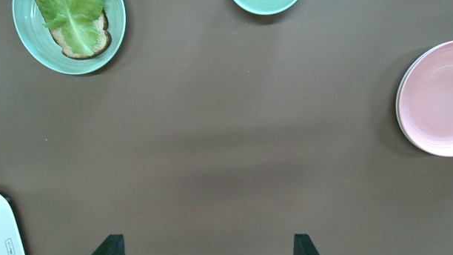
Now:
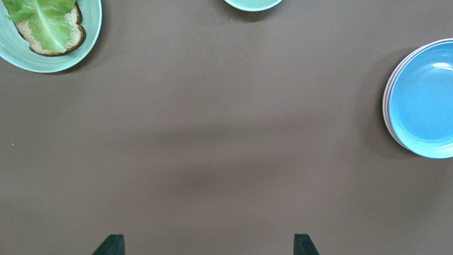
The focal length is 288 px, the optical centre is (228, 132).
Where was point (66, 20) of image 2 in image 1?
[94, 26]
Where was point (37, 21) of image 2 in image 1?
[69, 27]
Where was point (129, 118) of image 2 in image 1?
[149, 116]
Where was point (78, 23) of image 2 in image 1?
[104, 29]
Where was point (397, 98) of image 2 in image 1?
[413, 99]
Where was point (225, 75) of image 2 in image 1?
[239, 76]
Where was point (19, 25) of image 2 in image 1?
[54, 32]
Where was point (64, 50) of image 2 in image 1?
[91, 54]
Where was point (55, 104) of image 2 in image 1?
[83, 103]
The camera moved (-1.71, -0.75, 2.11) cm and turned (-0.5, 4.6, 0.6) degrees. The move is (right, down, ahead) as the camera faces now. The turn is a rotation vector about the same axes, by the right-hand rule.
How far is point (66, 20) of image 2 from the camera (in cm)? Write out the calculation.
Same point in image 1: (94, 26)
Lens distortion: small
Without the rotation = (94, 26) rotated by (0.5, -4.6, -0.6) degrees = (63, 20)
Disparity in x = 63 - 66 = -3 px, too small to triangulate
Estimated depth ≈ 45.5 cm
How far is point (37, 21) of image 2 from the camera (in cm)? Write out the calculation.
Same point in image 1: (69, 27)
Lens distortion: small
Without the rotation = (69, 27) rotated by (0.5, -4.6, -0.6) degrees = (36, 21)
Disparity in x = 36 - 37 = -1 px, too small to triangulate
Estimated depth ≈ 44.0 cm
